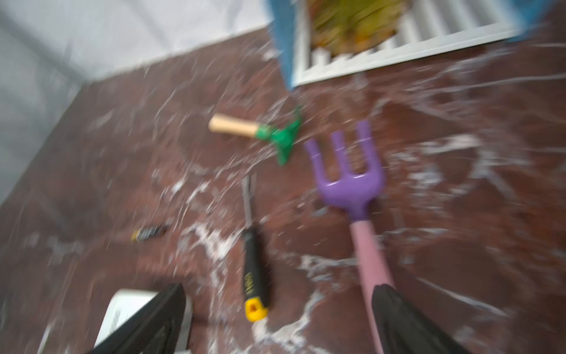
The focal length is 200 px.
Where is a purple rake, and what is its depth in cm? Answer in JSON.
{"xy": [348, 193], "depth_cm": 22.5}
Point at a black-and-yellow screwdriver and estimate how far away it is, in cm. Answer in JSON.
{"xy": [256, 288], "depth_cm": 20.0}
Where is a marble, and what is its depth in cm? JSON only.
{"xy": [130, 166], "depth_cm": 39.0}
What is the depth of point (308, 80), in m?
0.317
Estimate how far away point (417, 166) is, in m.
0.223
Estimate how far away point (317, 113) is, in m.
0.298
